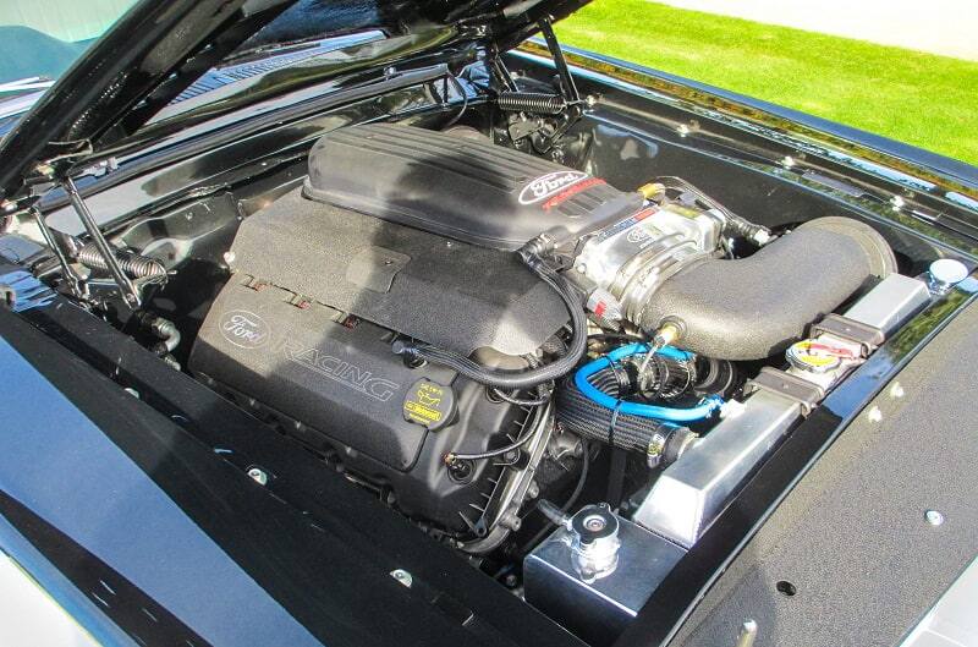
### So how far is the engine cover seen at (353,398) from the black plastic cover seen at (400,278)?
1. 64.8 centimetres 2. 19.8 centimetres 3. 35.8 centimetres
2.

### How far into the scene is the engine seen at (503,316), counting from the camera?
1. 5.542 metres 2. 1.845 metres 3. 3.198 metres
2.

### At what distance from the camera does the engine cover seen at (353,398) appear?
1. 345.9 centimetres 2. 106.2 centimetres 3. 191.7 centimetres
3.

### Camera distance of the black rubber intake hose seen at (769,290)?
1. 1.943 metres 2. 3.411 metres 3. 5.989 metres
1.

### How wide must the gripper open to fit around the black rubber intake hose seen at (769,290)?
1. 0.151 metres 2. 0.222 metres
1.

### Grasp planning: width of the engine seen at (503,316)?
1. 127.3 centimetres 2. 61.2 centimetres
2.

